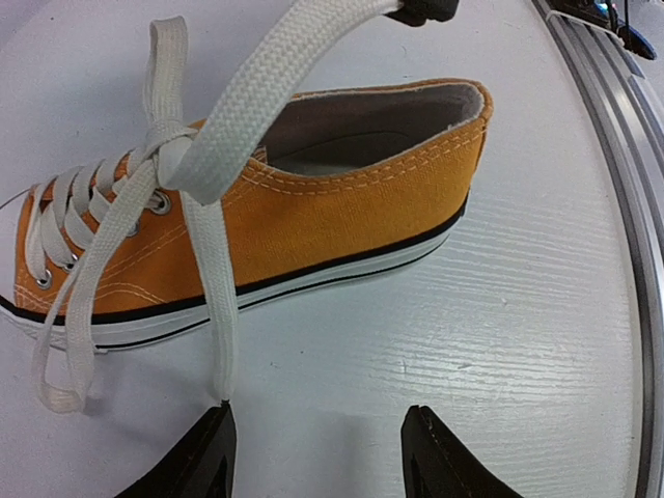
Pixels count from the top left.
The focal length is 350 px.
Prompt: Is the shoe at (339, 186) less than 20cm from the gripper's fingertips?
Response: Yes.

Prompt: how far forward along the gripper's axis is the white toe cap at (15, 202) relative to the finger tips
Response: About 62mm.

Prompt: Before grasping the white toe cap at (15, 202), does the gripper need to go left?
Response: Yes.

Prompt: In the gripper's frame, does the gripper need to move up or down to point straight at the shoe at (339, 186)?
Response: Up.

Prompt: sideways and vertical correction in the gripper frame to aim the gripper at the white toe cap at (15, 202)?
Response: 155mm to the left; 49mm up.

